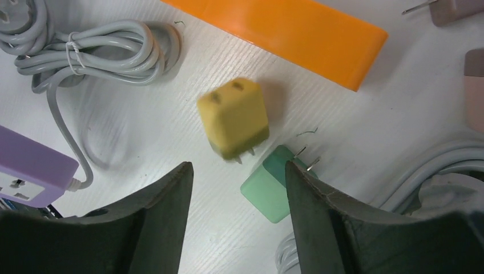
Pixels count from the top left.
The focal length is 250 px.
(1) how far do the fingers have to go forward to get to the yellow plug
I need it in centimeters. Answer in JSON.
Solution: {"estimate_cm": 2.9}
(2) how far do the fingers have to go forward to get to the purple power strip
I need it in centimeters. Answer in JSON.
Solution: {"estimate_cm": 2.2}
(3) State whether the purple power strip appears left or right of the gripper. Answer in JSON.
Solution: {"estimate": "left"}
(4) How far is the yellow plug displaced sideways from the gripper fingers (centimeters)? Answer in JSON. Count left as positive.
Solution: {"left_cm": 0.5}
